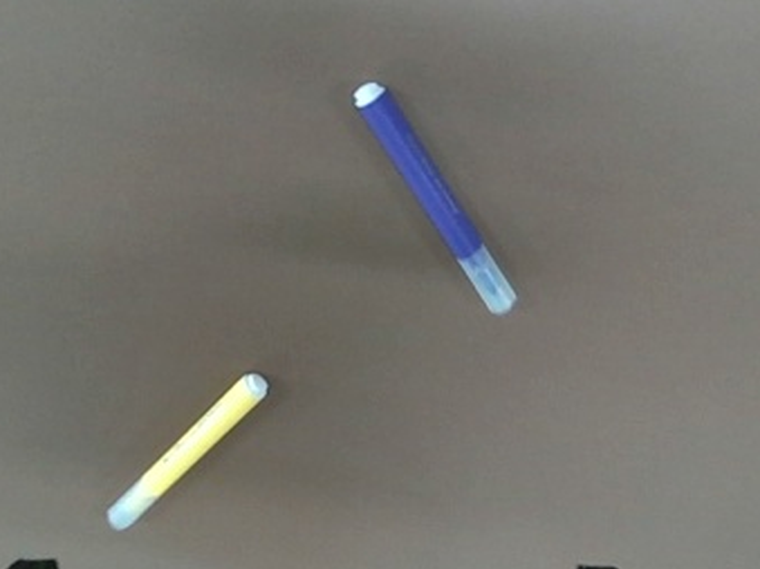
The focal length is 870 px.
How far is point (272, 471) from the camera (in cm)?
49.8
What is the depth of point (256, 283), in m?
0.449
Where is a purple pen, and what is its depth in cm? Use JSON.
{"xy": [375, 101], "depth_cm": 39.9}
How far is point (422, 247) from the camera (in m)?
0.438
